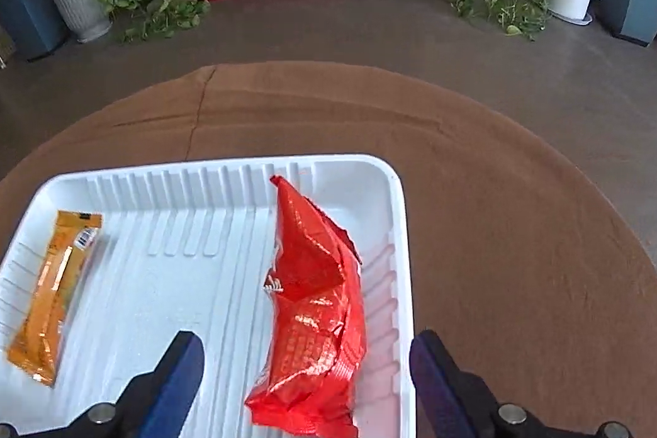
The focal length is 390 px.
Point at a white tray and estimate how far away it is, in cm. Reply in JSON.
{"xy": [186, 243], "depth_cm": 24.7}
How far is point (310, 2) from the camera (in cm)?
148.5
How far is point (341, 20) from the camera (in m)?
1.36
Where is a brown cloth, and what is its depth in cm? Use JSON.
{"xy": [543, 297], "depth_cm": 19.3}
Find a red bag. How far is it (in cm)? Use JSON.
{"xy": [302, 394], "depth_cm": 13.5}
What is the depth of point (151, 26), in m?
1.52
